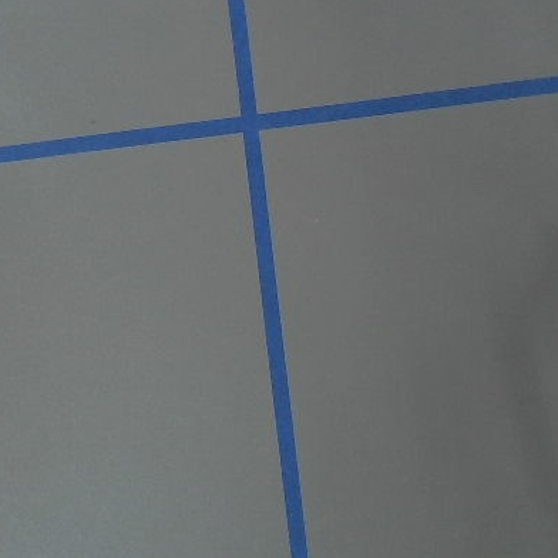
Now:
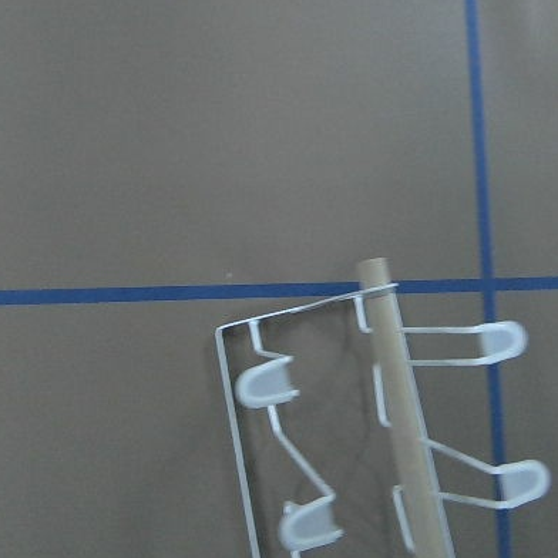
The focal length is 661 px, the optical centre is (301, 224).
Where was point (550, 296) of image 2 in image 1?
out of view
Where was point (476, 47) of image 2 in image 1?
out of view
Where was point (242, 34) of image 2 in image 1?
out of view
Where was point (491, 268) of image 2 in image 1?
out of view
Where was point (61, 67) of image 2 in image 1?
out of view
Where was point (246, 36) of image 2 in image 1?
out of view
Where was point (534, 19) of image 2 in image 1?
out of view
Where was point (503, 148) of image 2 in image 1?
out of view
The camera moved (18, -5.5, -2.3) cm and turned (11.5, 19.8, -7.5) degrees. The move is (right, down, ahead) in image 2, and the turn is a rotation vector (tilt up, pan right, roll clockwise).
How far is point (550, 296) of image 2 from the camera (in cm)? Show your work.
Match in image 1: out of view, so can't triangulate
Depth ≈ 51.8 cm
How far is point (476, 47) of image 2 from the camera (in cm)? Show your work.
Match in image 1: out of view, so can't triangulate
Depth ≈ 54.3 cm
